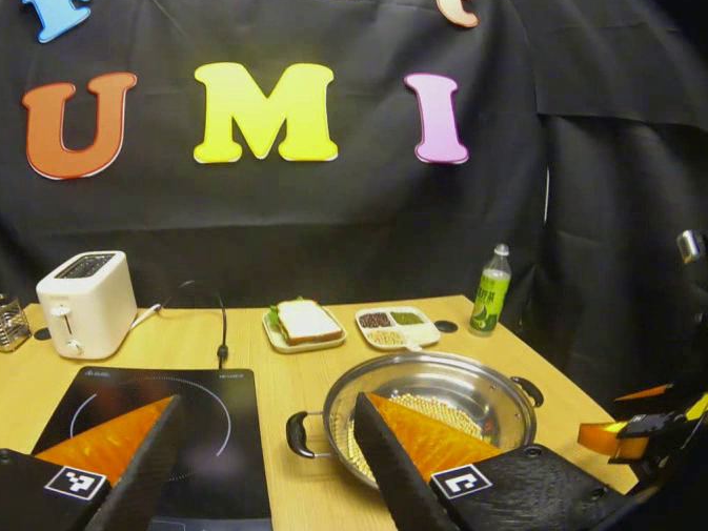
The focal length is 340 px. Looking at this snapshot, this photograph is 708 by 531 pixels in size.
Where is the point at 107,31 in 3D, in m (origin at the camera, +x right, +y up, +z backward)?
(-0.550, 0.674, -0.456)

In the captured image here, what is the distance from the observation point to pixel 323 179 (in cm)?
78.6

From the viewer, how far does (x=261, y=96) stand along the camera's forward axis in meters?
0.68

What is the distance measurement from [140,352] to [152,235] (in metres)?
0.33

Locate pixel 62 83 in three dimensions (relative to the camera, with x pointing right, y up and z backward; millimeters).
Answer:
(-662, 515, -459)

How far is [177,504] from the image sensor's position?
0.668 feet

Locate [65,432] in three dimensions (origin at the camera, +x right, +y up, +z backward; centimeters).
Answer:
(-31.3, -23.0, -23.2)

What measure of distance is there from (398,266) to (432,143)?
1.271ft

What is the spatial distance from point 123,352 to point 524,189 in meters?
1.15

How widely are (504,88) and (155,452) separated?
1163mm

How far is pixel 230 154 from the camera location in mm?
701

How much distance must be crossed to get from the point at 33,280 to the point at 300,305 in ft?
2.31

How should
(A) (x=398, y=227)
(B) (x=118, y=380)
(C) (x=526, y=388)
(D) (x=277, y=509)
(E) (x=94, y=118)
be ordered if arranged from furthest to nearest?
(A) (x=398, y=227)
(E) (x=94, y=118)
(C) (x=526, y=388)
(B) (x=118, y=380)
(D) (x=277, y=509)

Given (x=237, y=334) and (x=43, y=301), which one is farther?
(x=237, y=334)

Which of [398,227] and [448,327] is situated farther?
[398,227]

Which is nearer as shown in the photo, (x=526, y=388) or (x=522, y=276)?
(x=526, y=388)

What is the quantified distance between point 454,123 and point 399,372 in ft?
2.44

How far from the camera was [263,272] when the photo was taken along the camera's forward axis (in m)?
0.80

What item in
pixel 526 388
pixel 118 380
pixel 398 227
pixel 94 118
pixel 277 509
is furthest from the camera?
pixel 398 227

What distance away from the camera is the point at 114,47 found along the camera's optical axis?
0.49 m

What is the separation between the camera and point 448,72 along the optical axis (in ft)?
2.59

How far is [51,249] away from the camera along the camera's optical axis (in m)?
0.57

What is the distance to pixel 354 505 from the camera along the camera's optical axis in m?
0.27
